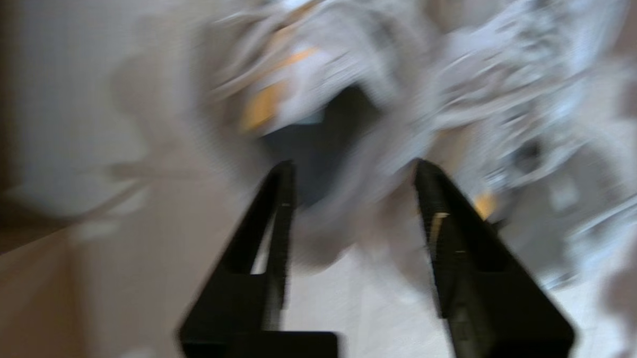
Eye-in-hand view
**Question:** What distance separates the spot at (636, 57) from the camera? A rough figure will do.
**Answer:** Its depth is about 0.22 m.

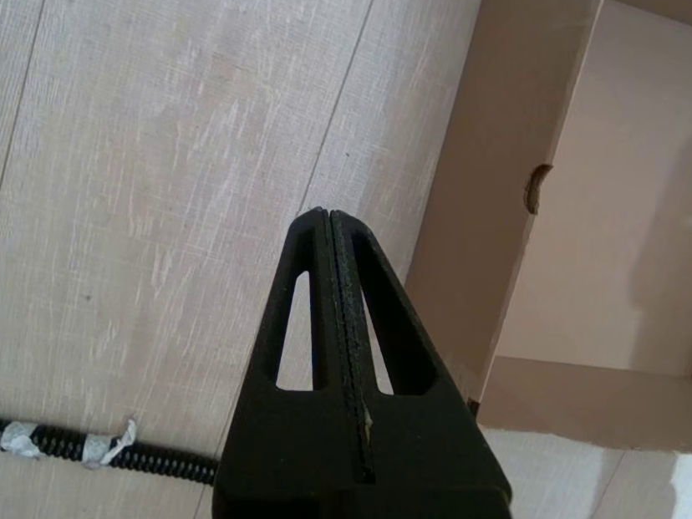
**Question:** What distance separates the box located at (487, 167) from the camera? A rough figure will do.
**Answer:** Its depth is about 0.36 m.

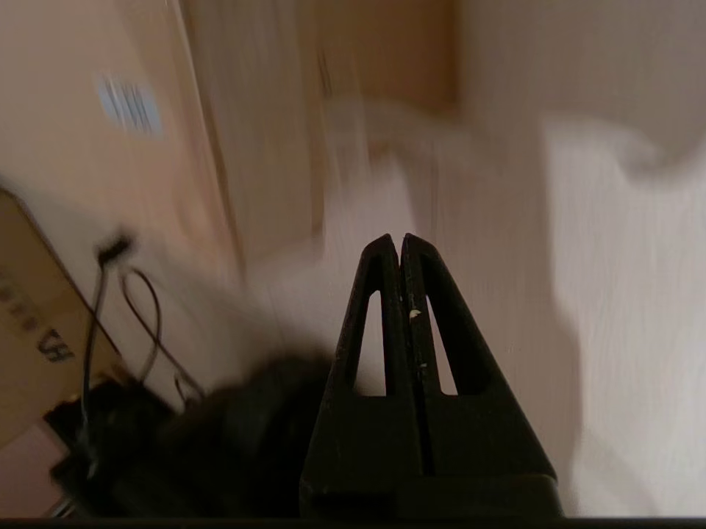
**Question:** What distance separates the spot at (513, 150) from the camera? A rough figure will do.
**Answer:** Its depth is about 0.23 m.

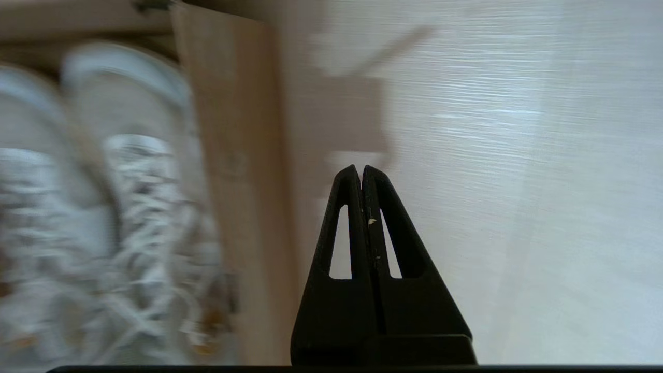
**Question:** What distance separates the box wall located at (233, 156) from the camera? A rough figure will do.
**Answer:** Its depth is about 0.21 m.

